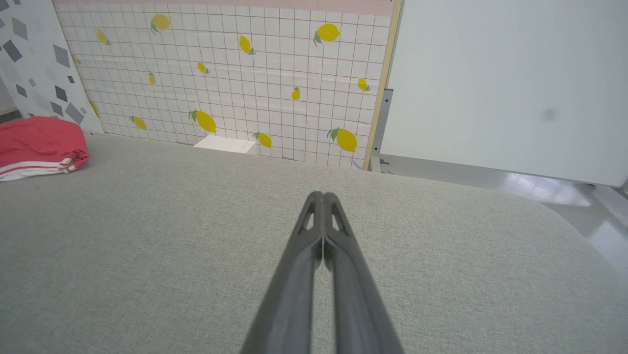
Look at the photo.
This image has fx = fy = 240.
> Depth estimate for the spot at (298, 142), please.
991 millimetres
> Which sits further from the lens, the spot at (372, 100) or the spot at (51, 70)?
the spot at (51, 70)
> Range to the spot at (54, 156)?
380 millimetres
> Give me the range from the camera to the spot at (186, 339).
198 millimetres
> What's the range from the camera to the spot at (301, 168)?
447 millimetres
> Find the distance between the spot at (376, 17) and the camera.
724 millimetres
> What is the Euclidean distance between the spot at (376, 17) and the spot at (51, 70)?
1391 millimetres
